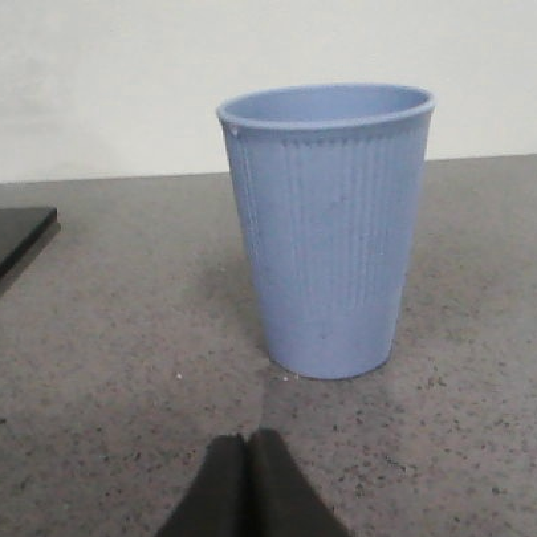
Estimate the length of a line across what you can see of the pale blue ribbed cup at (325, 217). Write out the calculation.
Real size ~ 12.5 cm
Edges: (325, 85), (325, 378)
Size in pixels = 378 - 85 = 293 px
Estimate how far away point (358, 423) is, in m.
0.246
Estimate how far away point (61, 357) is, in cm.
30.4
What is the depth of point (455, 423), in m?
0.243
